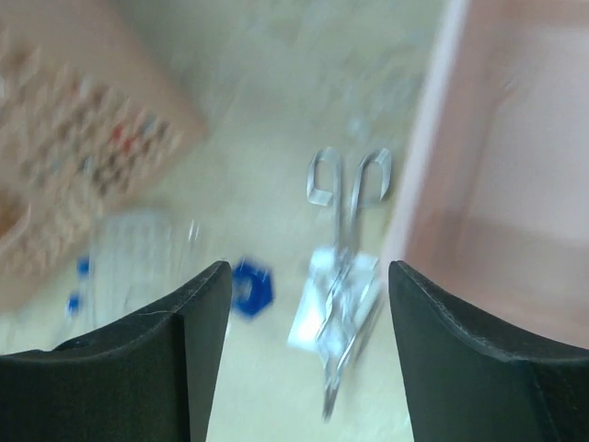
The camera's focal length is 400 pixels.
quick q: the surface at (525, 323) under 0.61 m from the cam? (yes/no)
yes

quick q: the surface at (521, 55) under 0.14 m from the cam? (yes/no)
no

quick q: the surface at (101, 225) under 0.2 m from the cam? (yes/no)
no

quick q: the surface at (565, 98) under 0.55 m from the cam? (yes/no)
yes

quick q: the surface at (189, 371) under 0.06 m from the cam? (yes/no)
no

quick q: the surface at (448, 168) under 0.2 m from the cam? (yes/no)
no

